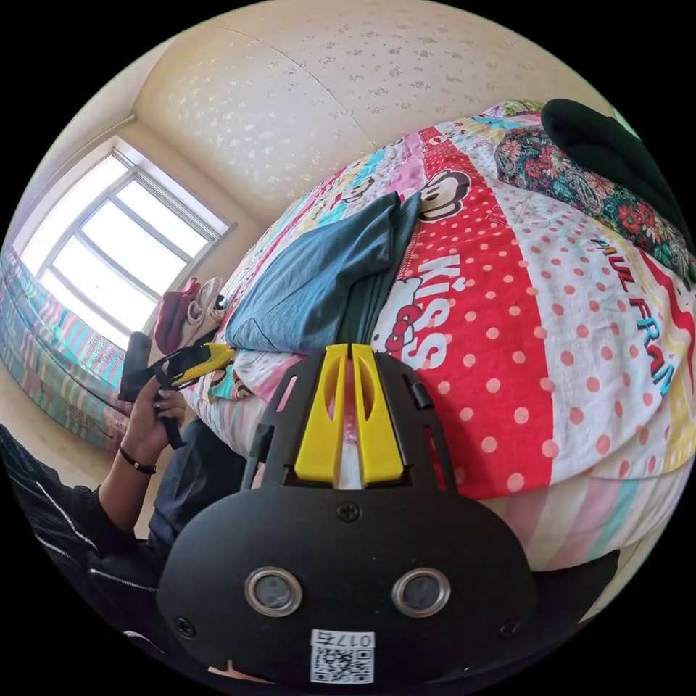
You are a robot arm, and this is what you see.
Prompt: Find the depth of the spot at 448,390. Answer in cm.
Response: 10.5 cm

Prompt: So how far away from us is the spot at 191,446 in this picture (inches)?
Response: 15.6 in

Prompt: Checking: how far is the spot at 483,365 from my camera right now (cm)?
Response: 9.7 cm

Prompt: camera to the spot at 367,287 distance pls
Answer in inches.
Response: 7.8 in

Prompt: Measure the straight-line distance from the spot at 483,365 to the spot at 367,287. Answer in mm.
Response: 136 mm

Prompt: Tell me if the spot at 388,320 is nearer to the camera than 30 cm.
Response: yes

